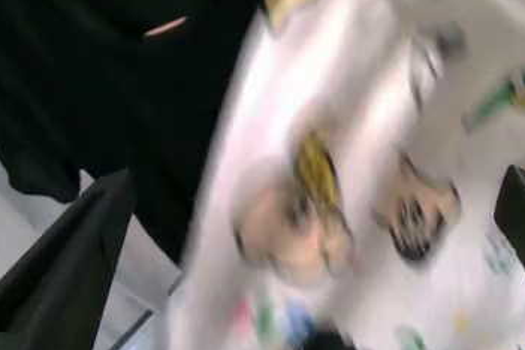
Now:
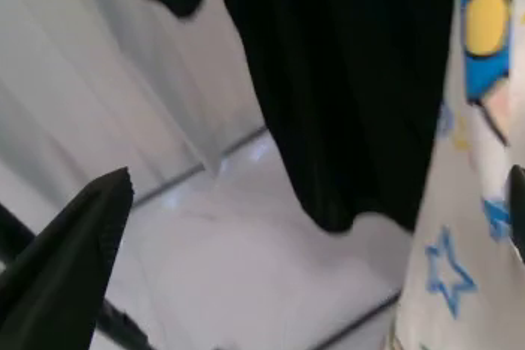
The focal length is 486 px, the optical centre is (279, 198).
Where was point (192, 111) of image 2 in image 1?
[126, 262]
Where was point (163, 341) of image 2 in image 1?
out of view
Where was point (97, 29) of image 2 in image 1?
[13, 217]
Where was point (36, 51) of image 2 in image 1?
out of view
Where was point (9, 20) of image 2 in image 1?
out of view
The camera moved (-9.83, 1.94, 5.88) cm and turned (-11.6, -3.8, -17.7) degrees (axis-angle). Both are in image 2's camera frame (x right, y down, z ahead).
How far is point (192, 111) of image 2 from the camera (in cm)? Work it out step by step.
In image 1: (126, 262)
Lens distortion: small
Without the rotation = (126, 262) rotated by (11.6, 3.8, 17.7) degrees = (163, 121)
Parallax in x = 163 − 192 = -29 px
Pixels from centre = 163 − 279 = -116 px
Depth = (focal length × move right − pixels from centre × move ahead) / parallax = (486 × (-9.83) − (-116) × 5.88) / (-29) = (-4777.38 − (-682.08)) / (-29) = -4095.3 / (-29) = 141.2 cm
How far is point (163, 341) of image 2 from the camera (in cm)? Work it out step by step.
In image 1: out of view, so can't triangulate
Estimated depth ≈ 119.8 cm
